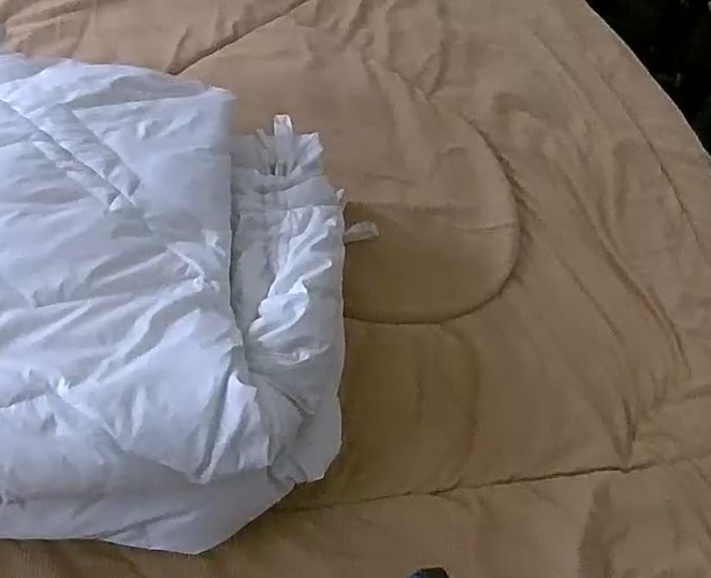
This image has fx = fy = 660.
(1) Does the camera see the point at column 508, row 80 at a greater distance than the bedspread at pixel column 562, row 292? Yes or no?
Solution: yes
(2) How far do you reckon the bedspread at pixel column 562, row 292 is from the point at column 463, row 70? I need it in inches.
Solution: 11.5 inches
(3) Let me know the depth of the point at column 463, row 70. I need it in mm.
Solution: 706 millimeters
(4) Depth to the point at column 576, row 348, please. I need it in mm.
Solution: 515 millimeters
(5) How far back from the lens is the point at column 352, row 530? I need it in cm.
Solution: 37.5 centimeters
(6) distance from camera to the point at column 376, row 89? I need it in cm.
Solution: 63.7 centimeters
